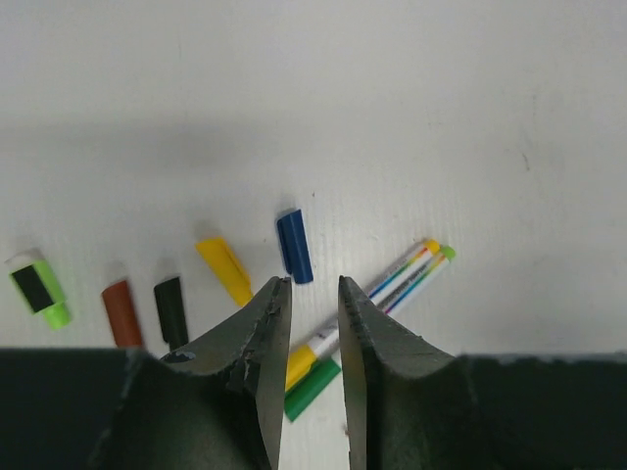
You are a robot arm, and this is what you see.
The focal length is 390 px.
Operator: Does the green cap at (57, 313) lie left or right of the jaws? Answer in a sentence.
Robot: With the gripper as reference, the green cap at (57, 313) sits to the left.
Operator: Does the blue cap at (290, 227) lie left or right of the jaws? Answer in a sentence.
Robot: With the gripper as reference, the blue cap at (290, 227) sits to the left.
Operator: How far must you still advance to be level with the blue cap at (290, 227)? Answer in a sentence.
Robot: Depth-wise, along the approach, the blue cap at (290, 227) lies in front of the fingers by 5.9 centimeters.
